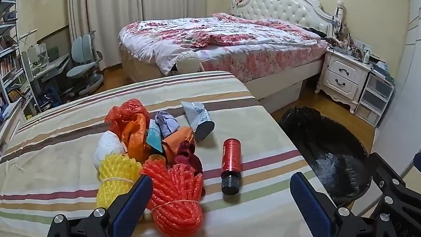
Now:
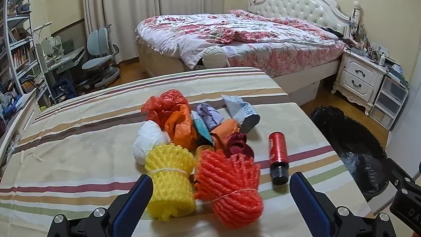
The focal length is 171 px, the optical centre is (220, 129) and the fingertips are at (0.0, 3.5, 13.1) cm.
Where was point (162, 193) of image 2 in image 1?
[107, 201]
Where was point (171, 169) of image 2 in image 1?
[117, 179]
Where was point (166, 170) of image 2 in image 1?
[112, 179]
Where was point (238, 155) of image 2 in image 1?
[180, 165]
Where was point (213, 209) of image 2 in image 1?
[153, 219]
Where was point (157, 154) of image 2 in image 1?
[106, 164]
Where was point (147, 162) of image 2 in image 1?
[100, 171]
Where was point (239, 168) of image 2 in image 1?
[178, 178]
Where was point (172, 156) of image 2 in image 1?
[119, 166]
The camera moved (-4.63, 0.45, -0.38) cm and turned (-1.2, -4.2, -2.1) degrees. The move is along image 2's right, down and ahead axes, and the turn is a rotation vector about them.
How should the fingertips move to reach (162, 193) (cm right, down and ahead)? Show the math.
In image 1: (107, 201)
Lens distortion: too large to triangulate
Estimated depth: about 13.3 cm
Right of the camera: about -5.0 cm
Down from the camera: about 5.6 cm
Offset = (right, down, depth) - fingertips = (-5.0, 5.6, 13.3) - (0.0, 3.5, 13.1) = (-5.0, 2.1, 0.2) cm
Between the fingers? no
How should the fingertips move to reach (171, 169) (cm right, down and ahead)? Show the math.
In image 1: (117, 179)
Lens distortion: too large to triangulate
Estimated depth: about 15.2 cm
Right of the camera: about -4.6 cm
Down from the camera: about 3.8 cm
Offset = (right, down, depth) - fingertips = (-4.6, 3.8, 15.2) - (0.0, 3.5, 13.1) = (-4.6, 0.3, 2.1) cm
Between the fingers? no
